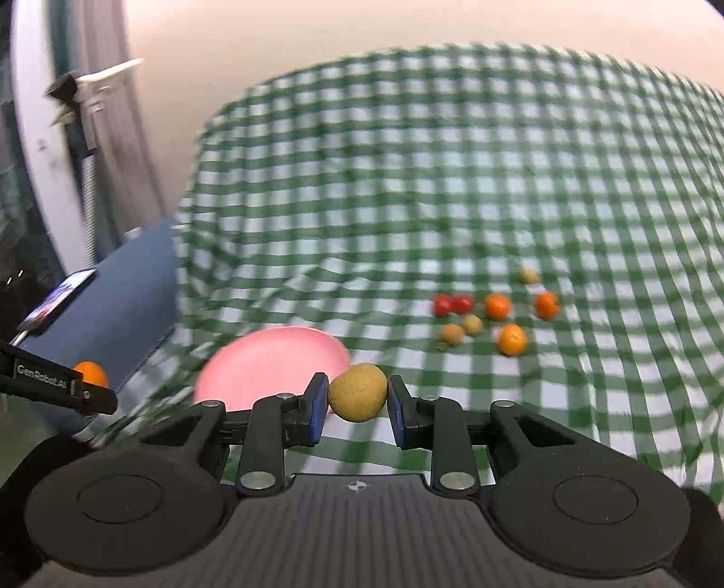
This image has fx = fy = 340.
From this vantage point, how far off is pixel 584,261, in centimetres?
Approx. 49.0 cm

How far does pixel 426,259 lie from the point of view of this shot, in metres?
Approx. 0.614 m

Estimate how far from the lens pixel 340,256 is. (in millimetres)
Approx. 667 mm

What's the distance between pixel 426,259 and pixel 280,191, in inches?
Approx. 13.5 in

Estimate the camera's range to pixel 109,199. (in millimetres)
Approx. 762 mm

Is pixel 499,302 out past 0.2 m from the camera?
Yep

